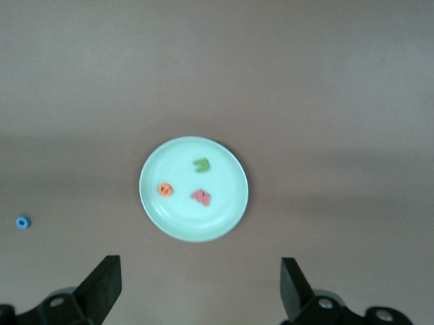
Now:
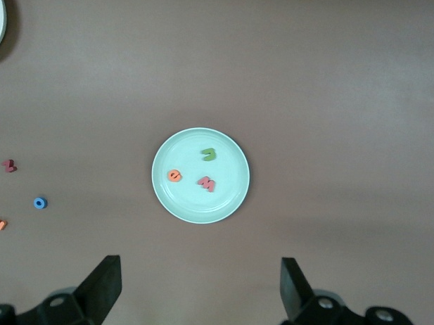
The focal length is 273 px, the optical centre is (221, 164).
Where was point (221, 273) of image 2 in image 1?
[221, 290]
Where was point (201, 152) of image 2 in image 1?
[193, 163]
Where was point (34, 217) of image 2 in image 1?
[18, 237]
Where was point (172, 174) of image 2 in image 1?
[163, 188]
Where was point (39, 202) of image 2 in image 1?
[21, 222]
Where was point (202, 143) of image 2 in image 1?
[194, 152]
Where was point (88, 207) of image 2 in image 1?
[74, 226]
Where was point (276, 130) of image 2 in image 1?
[276, 135]
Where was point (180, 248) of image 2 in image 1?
[176, 265]
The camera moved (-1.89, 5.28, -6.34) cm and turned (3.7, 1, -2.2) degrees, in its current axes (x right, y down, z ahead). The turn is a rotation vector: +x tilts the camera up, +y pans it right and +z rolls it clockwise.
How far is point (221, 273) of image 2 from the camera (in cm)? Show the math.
In image 1: (221, 290)
Lens distortion: small
Without the rotation = (221, 290) rotated by (-3.7, -1, 2.2) degrees = (211, 312)
Disparity in y = 312 - 273 = 39 px
Pixels from centre = 312 - 164 = 148 px
Depth = (focal length * move down - pixels from centre * move ahead) / disparity = (273 * 5.28 - 148 * (-6.34)) / 39 = (1441.44 - (-938.32)) / 39 = 2379.76 / 39 = 61.0 cm
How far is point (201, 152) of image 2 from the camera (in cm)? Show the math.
In image 1: (193, 163)
Lens distortion: small
Without the rotation = (193, 163) rotated by (-3.7, -1, 2.2) degrees = (188, 179)
Disparity in y = 179 - 152 = 27 px
Pixels from centre = 179 - 164 = 15 px
Depth = (focal length * move down - pixels from centre * move ahead) / disparity = (273 * 5.28 - 15 * (-6.34)) / 27 = (1441.44 - (-95.1)) / 27 = 1536.54 / 27 = 56.9 cm
